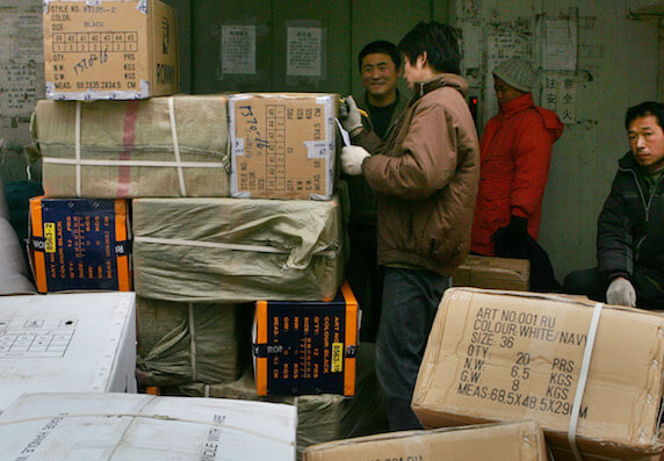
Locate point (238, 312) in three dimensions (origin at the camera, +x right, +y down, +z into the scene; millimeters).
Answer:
(-399, 352, 3178)

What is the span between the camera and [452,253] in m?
2.82

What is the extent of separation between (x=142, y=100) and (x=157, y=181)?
0.32 m

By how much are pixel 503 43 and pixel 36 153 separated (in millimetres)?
2727

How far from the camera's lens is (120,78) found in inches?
110

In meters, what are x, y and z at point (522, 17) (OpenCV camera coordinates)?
(1.13, -1.26, 4.42)

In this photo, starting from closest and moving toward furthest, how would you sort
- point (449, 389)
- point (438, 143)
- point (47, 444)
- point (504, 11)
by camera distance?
point (47, 444)
point (449, 389)
point (438, 143)
point (504, 11)

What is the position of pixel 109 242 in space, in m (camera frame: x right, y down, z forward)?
(-0.88, 0.05, 2.96)

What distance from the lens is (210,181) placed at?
2.92 meters

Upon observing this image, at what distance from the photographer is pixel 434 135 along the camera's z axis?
8.76 feet

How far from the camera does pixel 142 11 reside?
9.07 feet

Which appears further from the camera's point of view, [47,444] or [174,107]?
[174,107]

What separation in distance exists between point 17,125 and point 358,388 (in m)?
2.64

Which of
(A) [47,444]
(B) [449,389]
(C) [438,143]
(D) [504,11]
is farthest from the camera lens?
(D) [504,11]

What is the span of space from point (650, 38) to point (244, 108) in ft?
9.28

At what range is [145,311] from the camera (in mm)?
3036

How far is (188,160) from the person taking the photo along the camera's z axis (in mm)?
2908

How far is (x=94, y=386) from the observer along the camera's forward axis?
193 centimetres

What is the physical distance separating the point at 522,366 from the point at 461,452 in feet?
0.88

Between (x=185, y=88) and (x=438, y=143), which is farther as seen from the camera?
(x=185, y=88)

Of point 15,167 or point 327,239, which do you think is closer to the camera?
point 327,239

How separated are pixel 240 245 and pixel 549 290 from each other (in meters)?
1.83

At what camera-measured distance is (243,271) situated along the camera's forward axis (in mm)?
2905
